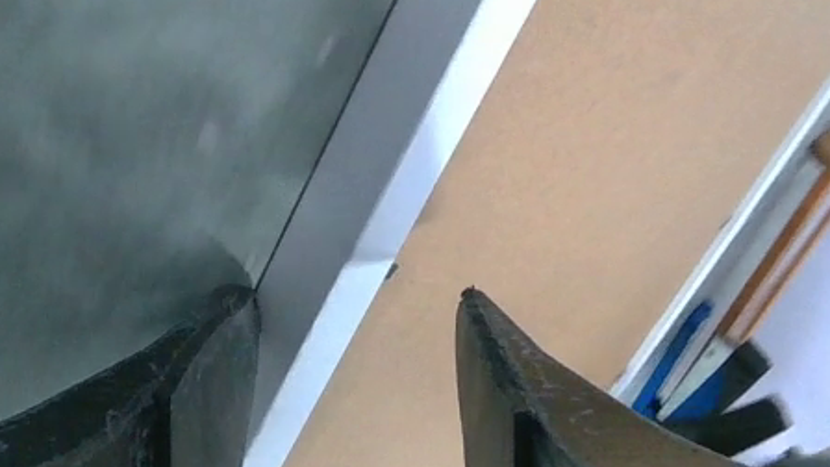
Prompt: Robot, is the brown backing board at (703, 12) under 10 in from your finger tips? Answer yes or no.
Response: Yes.

